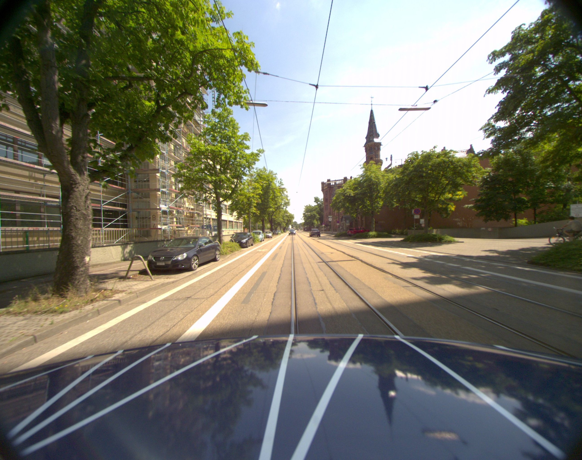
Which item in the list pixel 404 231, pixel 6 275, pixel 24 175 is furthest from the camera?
pixel 404 231

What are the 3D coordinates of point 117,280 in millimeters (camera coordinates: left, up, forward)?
(6233, -1711, 7311)

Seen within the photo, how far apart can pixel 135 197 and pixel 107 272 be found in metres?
17.6

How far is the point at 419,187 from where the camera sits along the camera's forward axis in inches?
672

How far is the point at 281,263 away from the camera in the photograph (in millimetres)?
10000

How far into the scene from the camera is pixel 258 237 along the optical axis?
86.0 ft

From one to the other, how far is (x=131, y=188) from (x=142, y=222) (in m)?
3.76

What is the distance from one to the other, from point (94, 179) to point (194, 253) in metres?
4.24

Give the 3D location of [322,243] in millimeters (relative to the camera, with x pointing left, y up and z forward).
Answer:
(-3365, -1177, 22312)

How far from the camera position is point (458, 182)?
17602 millimetres

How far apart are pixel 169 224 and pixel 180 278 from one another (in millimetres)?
17164

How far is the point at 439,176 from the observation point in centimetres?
1619

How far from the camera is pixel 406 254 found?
38.2 feet

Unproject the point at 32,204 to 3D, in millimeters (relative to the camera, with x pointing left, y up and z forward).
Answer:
(17662, 1913, 13881)

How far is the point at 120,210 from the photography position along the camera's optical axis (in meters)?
19.6

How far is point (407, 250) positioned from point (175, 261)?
552 inches

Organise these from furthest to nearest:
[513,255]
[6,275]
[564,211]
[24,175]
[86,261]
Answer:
[564,211]
[24,175]
[513,255]
[6,275]
[86,261]

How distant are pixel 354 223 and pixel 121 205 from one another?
4232 cm

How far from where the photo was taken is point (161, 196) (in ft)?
72.7

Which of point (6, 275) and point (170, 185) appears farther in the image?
point (170, 185)

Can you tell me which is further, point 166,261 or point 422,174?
point 422,174

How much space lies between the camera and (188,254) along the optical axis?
8.42 meters

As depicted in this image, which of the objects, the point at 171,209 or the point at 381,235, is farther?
the point at 381,235
